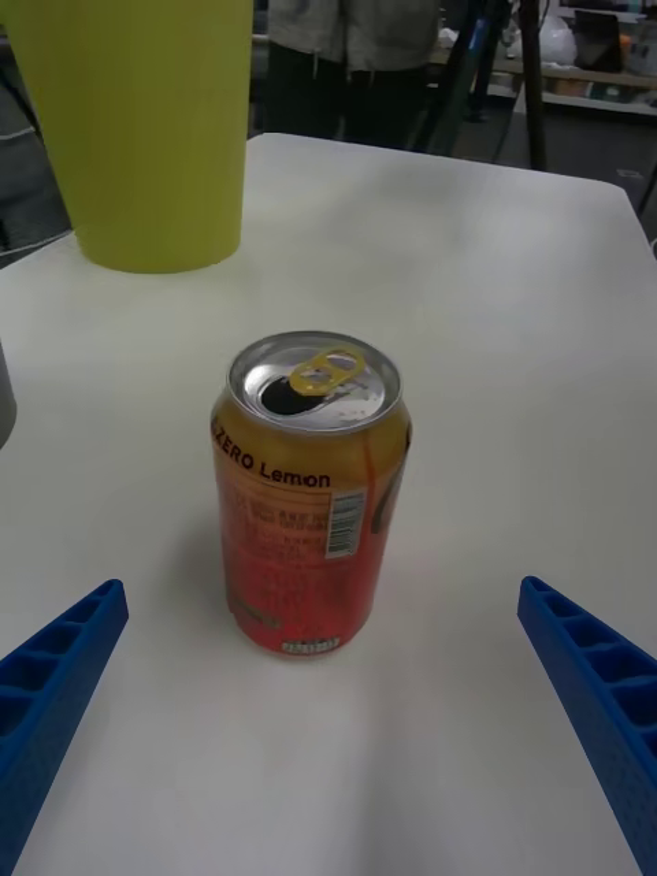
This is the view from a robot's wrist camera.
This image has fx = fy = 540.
Query: What's the minimum gripper opening that fits around the can?
(A) 0.104 m
(B) 0.060 m
(C) 0.034 m
(D) 0.020 m
Result: (B) 0.060 m
Query: How far is the can from me, looking through this camera?
(A) 0.104 m
(B) 0.069 m
(C) 0.046 m
(D) 0.157 m
Result: (D) 0.157 m
